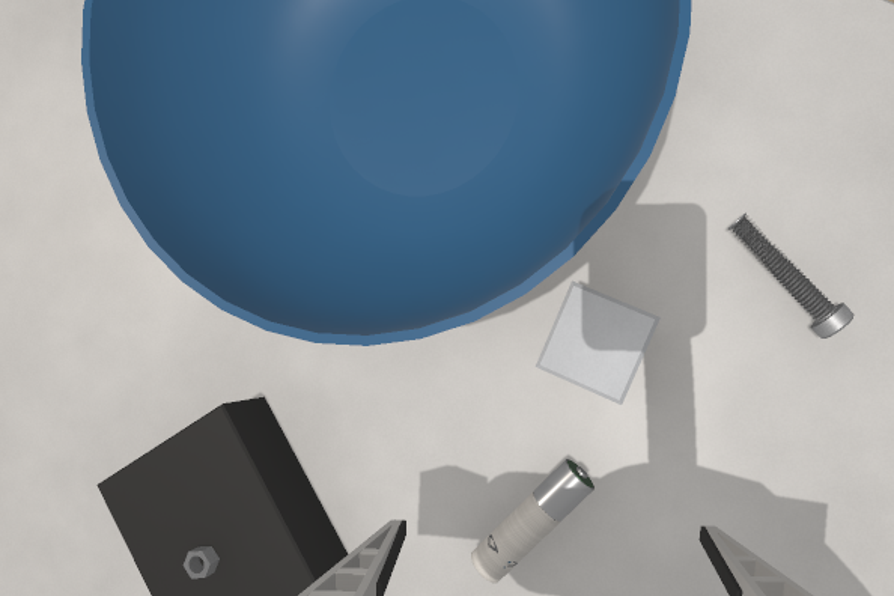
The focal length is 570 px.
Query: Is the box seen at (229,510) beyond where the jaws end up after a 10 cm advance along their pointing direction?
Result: no
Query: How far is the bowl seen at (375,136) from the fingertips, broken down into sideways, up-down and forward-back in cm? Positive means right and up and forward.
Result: -6.5, +11.8, +8.2
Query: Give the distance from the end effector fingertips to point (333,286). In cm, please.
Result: 11.0
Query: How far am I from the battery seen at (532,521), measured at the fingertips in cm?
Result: 3.6
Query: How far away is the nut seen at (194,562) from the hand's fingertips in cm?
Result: 13.7
